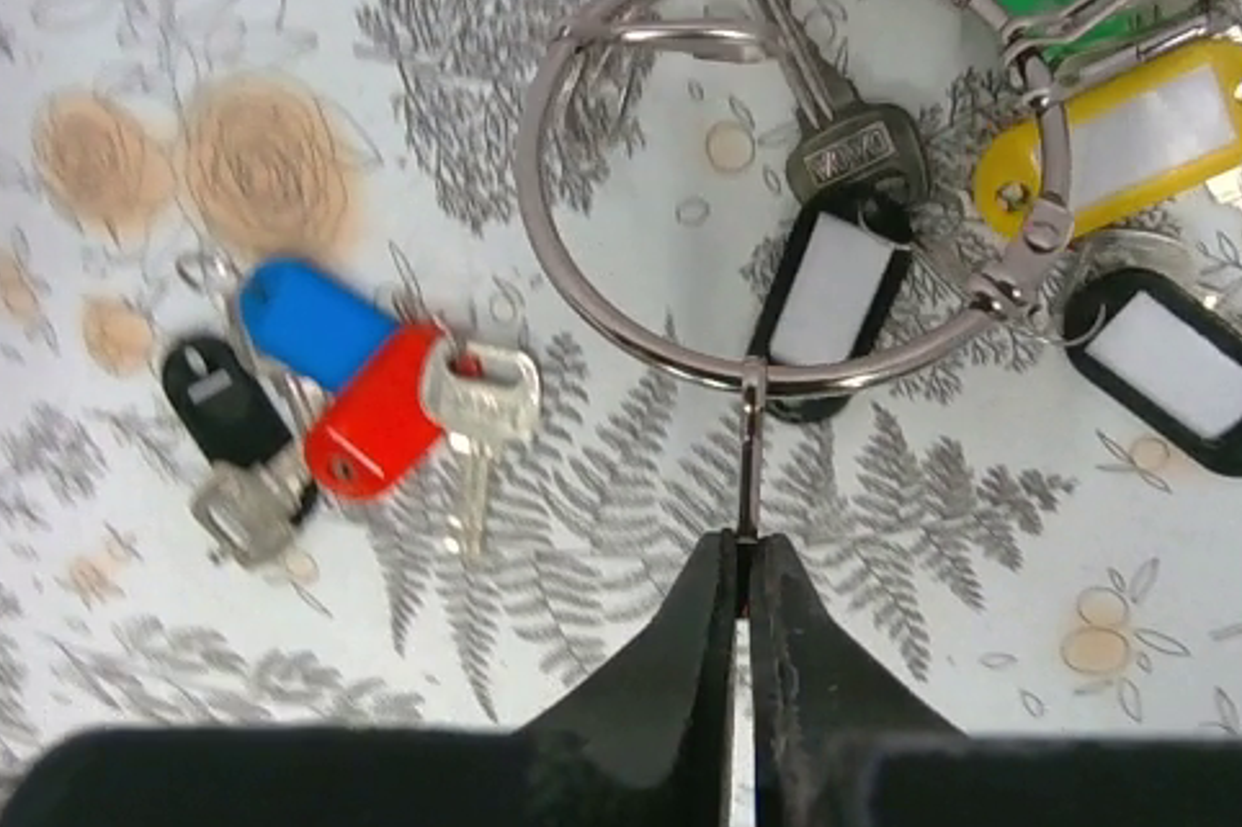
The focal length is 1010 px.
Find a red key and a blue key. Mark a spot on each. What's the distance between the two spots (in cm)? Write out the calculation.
Red key: pixel (374, 431), depth ≈ 21.4 cm
Blue key: pixel (307, 320), depth ≈ 21.0 cm
Gap in the image plane ≈ 2.6 cm
Depth gap = 21.4 − 21.0 = 0.4 cm
Total distance = √(gap in the image plane² + depth gap²) = √(2.6² + 0.4²) = 2.6 cm
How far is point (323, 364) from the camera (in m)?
0.212
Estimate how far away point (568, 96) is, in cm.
18.6
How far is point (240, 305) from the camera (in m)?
0.212
